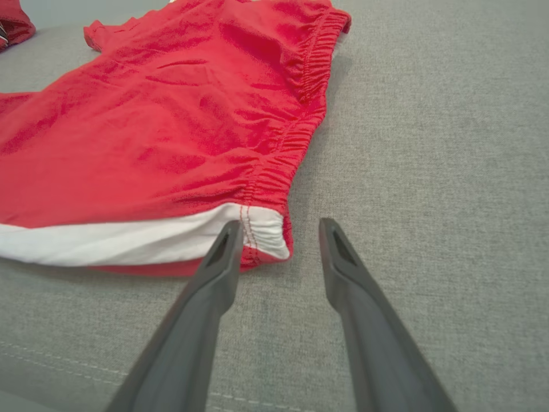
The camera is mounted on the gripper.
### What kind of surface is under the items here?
A grey fabric surface

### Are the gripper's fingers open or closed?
The gripper's fingers are open, with a gap between them.

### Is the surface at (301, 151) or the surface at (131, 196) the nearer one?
The surface at (301, 151).

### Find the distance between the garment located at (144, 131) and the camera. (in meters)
Around 0.189 meters.

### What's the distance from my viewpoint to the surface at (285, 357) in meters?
Around 0.125 meters.

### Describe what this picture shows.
A red garment with a white stripe and a gathered elastic edge lies in front of two dark gripper fingers, with another bit of red fabric at the top left corner.

